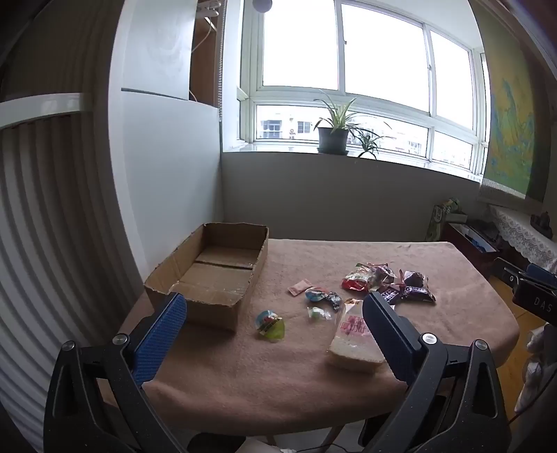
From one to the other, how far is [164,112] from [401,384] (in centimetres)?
69.0

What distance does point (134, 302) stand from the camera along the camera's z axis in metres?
0.40

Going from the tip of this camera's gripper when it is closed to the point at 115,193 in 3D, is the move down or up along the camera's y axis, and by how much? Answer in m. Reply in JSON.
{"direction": "up", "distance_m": 0.099}

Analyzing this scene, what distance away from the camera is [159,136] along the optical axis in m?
0.41

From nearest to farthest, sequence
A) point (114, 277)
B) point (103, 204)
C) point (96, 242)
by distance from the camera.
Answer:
point (103, 204) → point (96, 242) → point (114, 277)

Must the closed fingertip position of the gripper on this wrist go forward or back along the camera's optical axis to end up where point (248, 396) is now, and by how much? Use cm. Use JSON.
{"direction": "forward", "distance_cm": 7.4}

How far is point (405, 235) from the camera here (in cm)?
102.3

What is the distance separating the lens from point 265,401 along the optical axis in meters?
0.20

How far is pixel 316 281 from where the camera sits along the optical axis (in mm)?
420

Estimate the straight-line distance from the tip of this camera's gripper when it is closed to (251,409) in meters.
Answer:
0.19

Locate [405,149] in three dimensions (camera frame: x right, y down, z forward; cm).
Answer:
(114.6, -71.4, 152.8)

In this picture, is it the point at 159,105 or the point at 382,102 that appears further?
the point at 382,102

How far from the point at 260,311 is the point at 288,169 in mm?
710

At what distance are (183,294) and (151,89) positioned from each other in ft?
1.44

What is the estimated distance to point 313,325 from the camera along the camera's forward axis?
31.6cm

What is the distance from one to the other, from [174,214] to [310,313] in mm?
424

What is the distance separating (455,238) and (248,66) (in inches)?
69.19

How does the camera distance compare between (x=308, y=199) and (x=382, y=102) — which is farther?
(x=382, y=102)

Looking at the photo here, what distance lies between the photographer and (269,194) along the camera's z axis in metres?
0.97

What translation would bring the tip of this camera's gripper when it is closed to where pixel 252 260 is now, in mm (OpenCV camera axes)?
(-49, 31, 346)

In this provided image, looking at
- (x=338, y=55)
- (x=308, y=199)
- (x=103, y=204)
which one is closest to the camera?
(x=103, y=204)

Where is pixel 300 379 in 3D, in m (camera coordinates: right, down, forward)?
(0.034, 0.191, 0.228)

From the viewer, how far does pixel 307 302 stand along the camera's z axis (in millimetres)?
365

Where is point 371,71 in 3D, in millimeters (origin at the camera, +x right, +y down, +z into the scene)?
(802, -1306, 1262)

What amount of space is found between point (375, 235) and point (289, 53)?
58.47 inches

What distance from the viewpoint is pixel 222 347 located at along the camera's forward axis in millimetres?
273

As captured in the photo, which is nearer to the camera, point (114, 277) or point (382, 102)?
point (114, 277)
